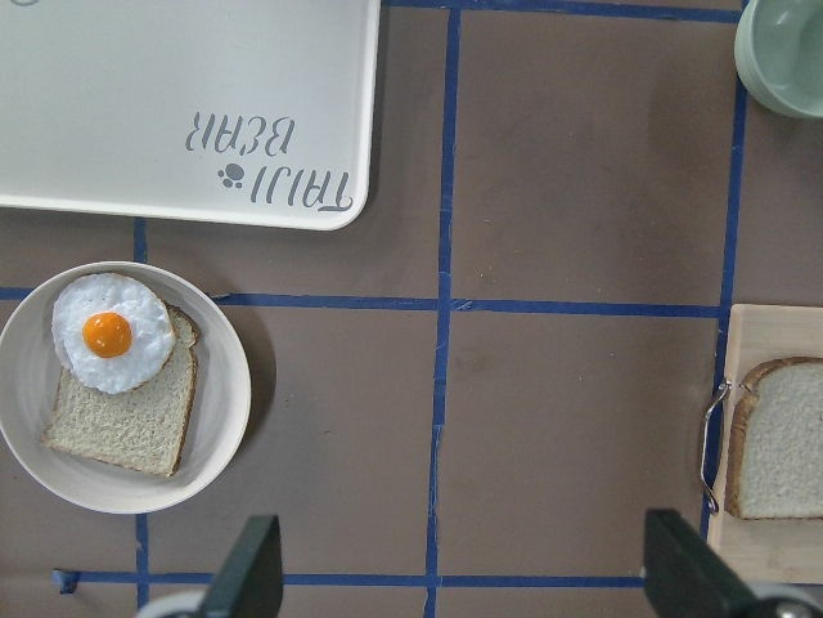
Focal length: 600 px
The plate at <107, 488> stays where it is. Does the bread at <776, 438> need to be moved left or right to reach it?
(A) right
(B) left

B

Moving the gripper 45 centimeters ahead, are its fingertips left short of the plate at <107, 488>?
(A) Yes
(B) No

B

